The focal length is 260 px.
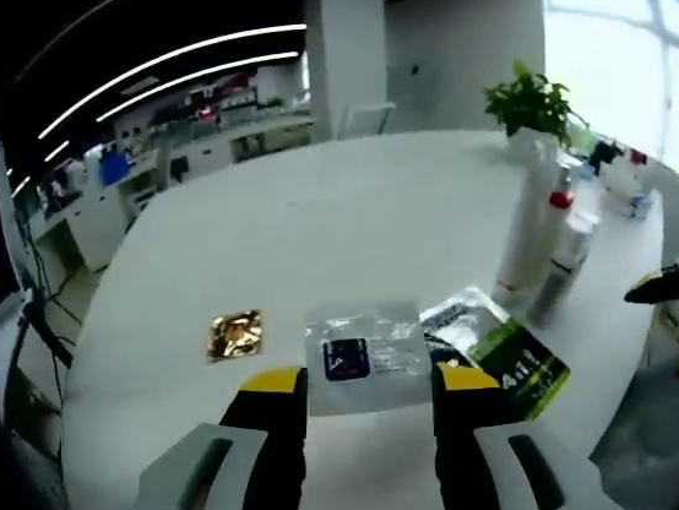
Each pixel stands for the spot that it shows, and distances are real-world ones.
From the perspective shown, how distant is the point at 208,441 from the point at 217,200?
2.224 ft

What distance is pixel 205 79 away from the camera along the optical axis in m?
3.486

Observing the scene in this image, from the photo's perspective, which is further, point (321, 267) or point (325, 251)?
point (325, 251)

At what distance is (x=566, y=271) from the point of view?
16.7 centimetres

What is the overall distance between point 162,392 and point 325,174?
61.5 centimetres

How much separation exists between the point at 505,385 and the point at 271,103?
5211 millimetres

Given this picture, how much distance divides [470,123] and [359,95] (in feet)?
3.922

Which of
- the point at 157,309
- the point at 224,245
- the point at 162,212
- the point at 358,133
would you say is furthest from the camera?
the point at 358,133

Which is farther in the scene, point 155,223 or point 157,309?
point 155,223

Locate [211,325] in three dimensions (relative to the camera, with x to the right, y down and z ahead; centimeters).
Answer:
(-15.7, 8.4, 28.0)

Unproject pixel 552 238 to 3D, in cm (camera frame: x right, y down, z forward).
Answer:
(20.4, -1.7, 18.9)

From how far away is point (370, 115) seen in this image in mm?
1149

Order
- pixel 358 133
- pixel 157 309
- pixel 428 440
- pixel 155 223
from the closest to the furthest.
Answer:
pixel 428 440
pixel 157 309
pixel 155 223
pixel 358 133

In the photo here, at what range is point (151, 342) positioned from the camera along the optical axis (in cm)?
25.9

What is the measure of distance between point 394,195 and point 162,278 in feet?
1.541

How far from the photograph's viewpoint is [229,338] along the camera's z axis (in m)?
0.261

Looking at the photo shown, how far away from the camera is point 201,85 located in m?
3.512

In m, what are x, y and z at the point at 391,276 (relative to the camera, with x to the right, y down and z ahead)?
(0.064, 0.026, 0.315)

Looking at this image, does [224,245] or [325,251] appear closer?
[325,251]

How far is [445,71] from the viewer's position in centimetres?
210.2

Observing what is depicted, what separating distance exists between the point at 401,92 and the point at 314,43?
127.6cm

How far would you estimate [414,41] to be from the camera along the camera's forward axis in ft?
7.191

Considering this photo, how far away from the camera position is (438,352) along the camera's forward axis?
0.709ft
